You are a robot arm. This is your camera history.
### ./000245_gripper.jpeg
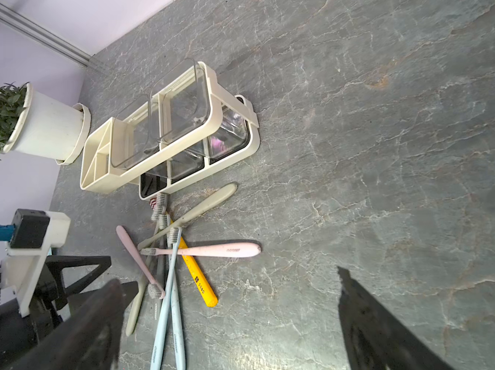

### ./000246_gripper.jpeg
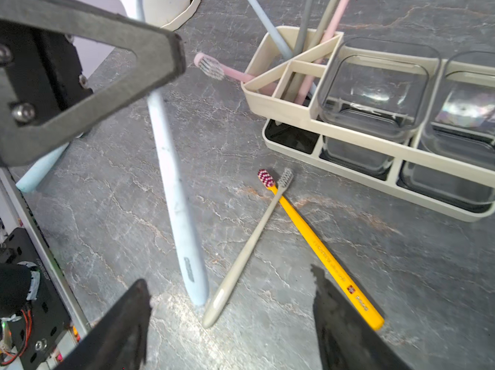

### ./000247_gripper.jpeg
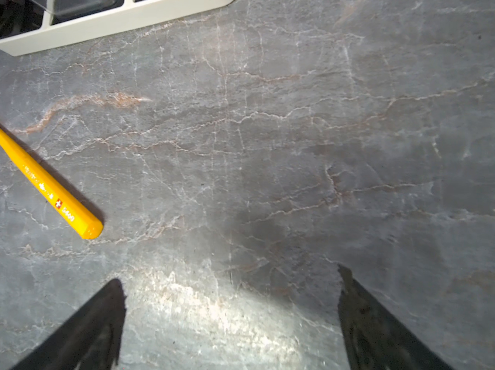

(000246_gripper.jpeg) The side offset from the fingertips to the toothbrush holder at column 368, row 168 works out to 15 cm to the right.
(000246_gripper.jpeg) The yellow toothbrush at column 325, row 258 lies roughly 19 cm from the fingertips.
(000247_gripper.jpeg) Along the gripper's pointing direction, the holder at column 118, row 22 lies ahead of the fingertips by 14 cm.
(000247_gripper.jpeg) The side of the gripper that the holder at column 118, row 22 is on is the left.
